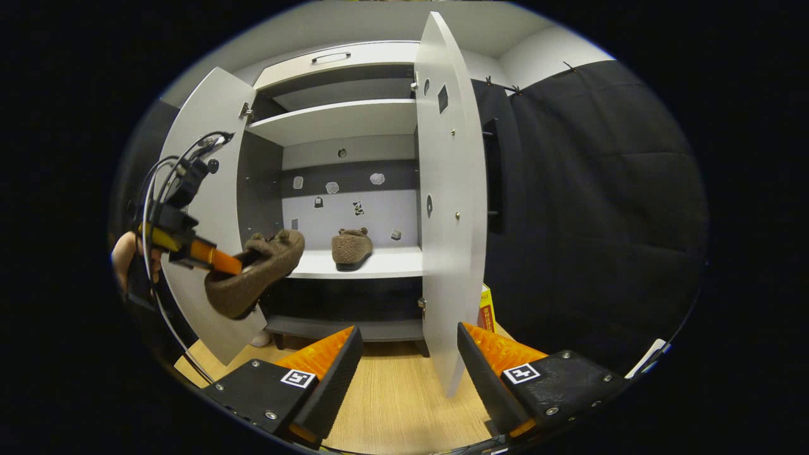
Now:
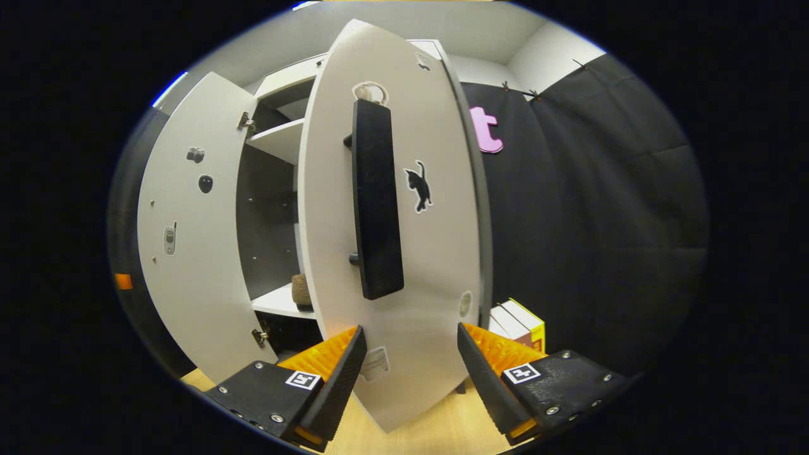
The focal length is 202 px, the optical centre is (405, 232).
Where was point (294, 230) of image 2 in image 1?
[282, 205]
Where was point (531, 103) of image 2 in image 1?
[511, 98]
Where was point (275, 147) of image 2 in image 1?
[271, 132]
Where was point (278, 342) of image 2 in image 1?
[267, 306]
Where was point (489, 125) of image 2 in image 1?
hidden
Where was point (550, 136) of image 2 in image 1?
[524, 130]
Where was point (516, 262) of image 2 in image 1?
hidden
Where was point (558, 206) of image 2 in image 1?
[523, 194]
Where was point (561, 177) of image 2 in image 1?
[530, 168]
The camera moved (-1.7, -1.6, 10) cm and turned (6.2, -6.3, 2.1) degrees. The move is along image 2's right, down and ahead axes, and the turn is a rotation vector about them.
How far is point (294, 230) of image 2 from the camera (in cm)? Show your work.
Same point in image 1: (282, 205)
Lens distortion: too large to triangulate
Estimated depth ≈ 62.7 cm
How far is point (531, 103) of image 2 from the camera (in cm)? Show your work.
Same point in image 1: (511, 98)
Lens distortion: too large to triangulate
Estimated depth ≈ 74.8 cm
